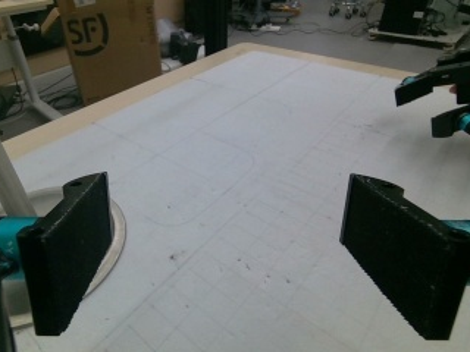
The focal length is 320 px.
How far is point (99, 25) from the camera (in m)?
1.737
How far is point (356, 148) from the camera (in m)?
0.368
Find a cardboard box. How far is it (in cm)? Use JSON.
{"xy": [109, 25], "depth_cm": 175.8}
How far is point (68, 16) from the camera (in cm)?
165.2
